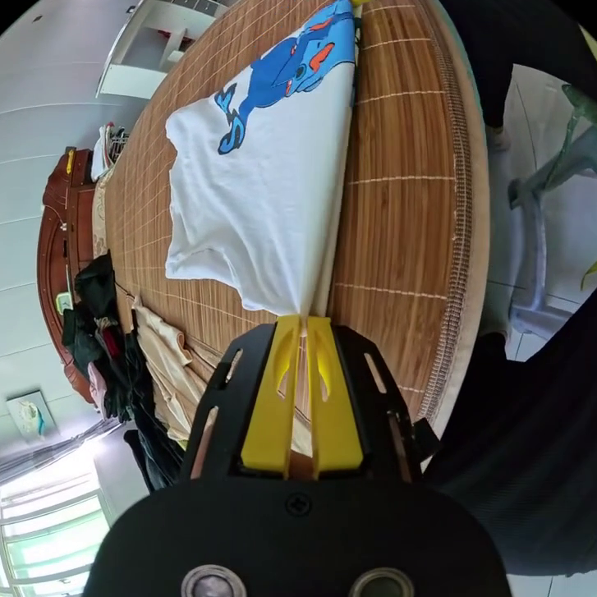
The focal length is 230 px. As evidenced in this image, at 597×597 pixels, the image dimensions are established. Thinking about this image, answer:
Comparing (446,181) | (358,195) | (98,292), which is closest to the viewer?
(446,181)

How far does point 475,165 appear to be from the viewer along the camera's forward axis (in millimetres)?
162

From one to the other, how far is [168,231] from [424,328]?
75.3cm

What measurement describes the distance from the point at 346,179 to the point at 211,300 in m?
0.407

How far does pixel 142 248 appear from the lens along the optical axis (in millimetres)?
916

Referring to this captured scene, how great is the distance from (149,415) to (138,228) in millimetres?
849

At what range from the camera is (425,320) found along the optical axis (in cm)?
20.3

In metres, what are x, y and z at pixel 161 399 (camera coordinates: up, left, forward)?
(-0.373, 0.532, 0.741)

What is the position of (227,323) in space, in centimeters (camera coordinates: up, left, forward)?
(-5.3, 15.6, 48.7)

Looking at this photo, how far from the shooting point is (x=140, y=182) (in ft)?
2.954

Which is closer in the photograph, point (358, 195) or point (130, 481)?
point (358, 195)

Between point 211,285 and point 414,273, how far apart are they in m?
0.435

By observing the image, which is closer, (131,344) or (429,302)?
(429,302)

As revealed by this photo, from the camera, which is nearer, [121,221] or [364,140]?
[364,140]

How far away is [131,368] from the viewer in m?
1.051

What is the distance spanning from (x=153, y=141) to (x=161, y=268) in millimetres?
584

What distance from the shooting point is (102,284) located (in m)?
1.771

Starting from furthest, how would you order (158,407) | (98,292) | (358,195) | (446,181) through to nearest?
(98,292)
(158,407)
(358,195)
(446,181)

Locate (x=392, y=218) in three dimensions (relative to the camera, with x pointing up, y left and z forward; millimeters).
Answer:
(79, -90, 208)

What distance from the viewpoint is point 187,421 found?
1.973 ft

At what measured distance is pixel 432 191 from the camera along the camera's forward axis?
18.2 centimetres

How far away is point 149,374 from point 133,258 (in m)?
0.656

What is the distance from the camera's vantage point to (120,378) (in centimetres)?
151.8
